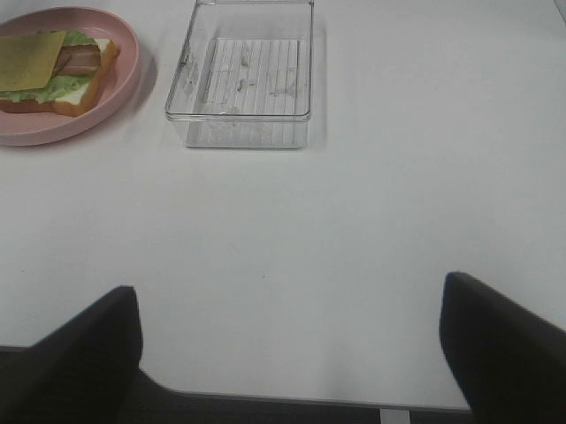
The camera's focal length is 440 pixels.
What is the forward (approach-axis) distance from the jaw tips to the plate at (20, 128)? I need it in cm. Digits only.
35

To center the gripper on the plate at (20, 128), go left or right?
left

